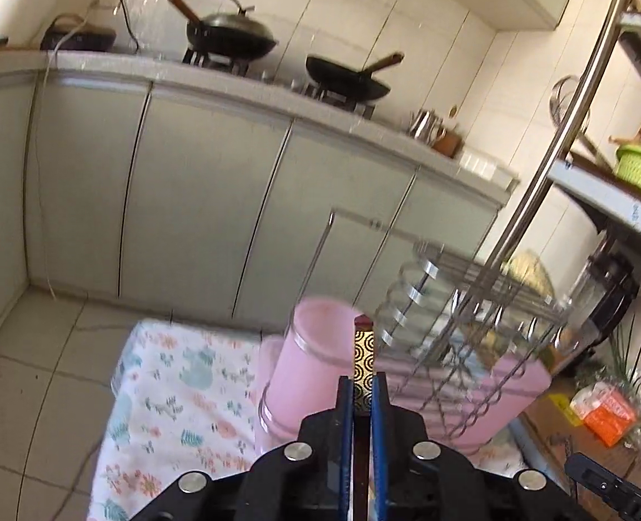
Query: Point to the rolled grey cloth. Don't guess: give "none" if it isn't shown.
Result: none
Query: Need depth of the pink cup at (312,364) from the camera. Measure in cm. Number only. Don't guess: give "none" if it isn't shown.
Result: 22.8
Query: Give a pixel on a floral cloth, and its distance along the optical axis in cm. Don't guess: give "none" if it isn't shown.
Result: (181,392), 31.3 cm
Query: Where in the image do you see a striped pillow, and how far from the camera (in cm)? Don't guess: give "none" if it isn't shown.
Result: none
